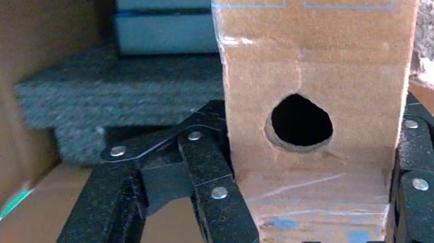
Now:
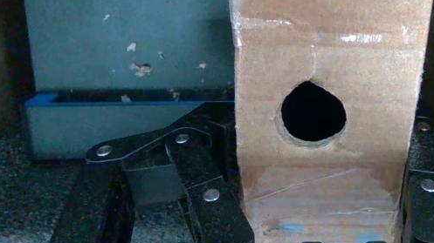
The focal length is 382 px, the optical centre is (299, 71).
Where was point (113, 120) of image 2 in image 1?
[170, 28]
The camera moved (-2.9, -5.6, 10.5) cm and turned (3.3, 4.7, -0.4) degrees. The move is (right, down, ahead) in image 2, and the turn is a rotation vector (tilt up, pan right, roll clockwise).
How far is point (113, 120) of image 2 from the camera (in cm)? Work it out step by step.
In image 1: (170, 28)
Lens distortion: small
With the camera's turn undone = (170, 28) rotated by (-3.3, -4.7, 0.4) degrees = (135, 48)
Disparity in y = 48 - 120 = -72 px
Pixels from centre = 48 - 71 = -23 px
Depth = (focal length * move down - pixels from centre * move ahead) / disparity = (382 * (-5.6) - (-23) * 10.5) / (-72) = (-2139.2 - (-241.5)) / (-72) = -1897.7 / (-72) = 26.4 cm
